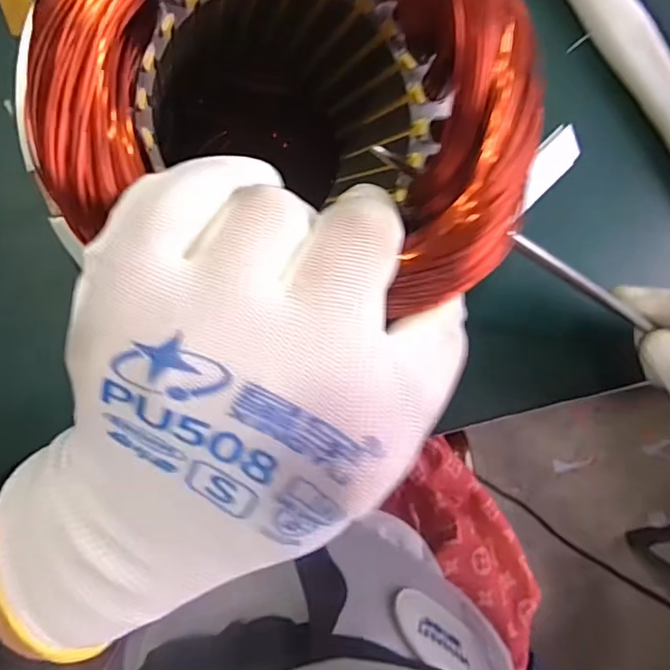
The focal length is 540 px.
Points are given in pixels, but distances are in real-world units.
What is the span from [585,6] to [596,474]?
1129mm

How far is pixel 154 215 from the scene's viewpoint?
0.372 ft

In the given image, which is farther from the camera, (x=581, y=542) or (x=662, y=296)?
(x=581, y=542)

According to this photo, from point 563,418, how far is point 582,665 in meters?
0.55

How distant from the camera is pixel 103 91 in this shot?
0.12 m

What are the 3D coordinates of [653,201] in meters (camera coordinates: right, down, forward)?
(0.219, -0.095, 0.360)

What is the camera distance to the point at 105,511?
0.15 m

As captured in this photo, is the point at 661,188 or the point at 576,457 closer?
the point at 661,188

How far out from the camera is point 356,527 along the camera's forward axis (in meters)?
0.43

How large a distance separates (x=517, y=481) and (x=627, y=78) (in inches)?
39.42

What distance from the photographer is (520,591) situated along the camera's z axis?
0.49 m

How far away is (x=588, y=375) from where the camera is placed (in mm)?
335

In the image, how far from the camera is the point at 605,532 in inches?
48.73

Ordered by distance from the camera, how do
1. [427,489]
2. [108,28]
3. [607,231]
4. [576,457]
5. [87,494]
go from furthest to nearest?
1. [576,457]
2. [427,489]
3. [607,231]
4. [87,494]
5. [108,28]

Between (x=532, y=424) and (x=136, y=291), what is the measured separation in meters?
1.16

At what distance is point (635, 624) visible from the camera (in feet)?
4.12

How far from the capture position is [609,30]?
30.1 cm

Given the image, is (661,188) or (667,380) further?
(661,188)

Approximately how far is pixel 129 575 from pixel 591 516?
4.286ft

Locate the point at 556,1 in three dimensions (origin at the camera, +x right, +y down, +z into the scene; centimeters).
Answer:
(14.1, -21.4, 31.3)

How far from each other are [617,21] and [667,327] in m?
0.19

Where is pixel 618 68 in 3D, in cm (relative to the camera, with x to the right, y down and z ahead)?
(17.8, -16.8, 31.4)

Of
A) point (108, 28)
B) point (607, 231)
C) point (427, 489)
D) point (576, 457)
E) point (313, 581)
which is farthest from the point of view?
point (576, 457)
